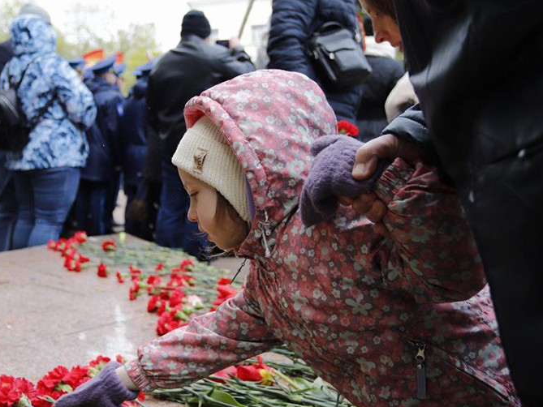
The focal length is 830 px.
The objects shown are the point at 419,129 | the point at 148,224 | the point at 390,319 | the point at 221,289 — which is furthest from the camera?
the point at 148,224

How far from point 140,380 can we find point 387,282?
798 millimetres

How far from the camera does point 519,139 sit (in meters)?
0.93

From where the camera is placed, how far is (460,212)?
1.47 meters

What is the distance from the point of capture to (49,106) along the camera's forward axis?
6.08 meters

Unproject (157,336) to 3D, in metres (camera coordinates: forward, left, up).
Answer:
(3.88, 0.53, -0.62)

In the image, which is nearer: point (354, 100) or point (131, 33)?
point (354, 100)

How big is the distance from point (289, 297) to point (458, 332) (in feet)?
1.32

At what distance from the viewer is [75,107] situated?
20.1 ft

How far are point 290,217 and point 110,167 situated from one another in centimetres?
738

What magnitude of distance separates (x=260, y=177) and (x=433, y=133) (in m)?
0.89

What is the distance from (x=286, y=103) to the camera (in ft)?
6.86

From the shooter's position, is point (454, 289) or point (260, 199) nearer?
point (454, 289)

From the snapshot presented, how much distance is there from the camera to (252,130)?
202 cm

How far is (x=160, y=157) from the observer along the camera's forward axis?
705cm

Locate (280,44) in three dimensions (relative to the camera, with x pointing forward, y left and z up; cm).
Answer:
(462, -5, 88)

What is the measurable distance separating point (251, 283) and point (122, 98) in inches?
301

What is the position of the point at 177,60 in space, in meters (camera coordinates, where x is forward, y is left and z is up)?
(6.00, 0.68, 1.04)

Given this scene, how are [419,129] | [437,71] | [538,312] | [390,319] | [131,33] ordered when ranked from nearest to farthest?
[538,312] < [437,71] < [419,129] < [390,319] < [131,33]

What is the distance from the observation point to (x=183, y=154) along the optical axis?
2.18 metres

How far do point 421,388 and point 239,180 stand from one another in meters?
0.67

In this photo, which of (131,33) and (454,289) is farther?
(131,33)

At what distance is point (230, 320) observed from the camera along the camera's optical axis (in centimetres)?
225
